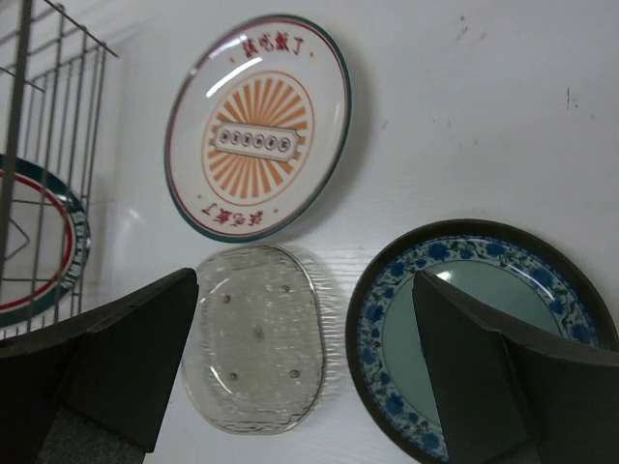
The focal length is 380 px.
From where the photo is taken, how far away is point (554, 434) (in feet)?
0.204

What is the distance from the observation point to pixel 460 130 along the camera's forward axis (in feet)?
0.837

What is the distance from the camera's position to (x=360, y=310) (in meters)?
0.260

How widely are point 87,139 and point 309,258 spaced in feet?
1.206

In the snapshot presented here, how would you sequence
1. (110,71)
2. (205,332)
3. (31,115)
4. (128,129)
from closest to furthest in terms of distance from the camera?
(205,332) < (128,129) < (110,71) < (31,115)

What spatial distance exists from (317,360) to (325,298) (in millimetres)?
46

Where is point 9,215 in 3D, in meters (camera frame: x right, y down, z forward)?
(-0.277, -0.013, 0.336)

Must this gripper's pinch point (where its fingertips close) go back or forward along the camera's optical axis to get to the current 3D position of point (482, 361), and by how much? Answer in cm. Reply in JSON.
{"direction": "back", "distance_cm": 6.4}

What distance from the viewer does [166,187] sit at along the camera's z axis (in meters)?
0.395

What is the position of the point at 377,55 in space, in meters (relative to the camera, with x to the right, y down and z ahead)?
(0.046, -0.135, 0.293)

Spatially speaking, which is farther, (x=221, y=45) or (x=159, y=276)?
(x=159, y=276)

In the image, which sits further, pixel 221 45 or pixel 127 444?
pixel 221 45

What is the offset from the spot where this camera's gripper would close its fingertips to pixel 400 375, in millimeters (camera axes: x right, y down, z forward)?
(60, 77, 100)

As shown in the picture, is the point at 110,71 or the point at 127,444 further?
the point at 110,71

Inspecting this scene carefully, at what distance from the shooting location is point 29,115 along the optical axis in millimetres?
566

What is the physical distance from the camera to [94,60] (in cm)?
49.9

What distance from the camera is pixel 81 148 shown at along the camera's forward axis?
19.09 inches

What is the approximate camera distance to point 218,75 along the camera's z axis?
363mm

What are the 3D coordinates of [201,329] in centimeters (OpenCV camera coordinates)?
(-10.6, 9.1, 34.4)

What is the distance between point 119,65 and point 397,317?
45.6 centimetres

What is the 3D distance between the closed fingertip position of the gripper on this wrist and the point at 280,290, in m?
0.162

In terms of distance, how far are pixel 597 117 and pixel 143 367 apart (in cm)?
26.0

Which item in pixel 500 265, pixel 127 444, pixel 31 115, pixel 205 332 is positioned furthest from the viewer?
pixel 31 115

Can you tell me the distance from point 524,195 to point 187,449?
34.4cm

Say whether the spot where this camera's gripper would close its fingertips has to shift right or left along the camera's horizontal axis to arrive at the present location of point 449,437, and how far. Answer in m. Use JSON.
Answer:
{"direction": "right", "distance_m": 0.043}

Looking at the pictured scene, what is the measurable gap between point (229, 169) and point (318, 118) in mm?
98

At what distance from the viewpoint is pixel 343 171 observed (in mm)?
295
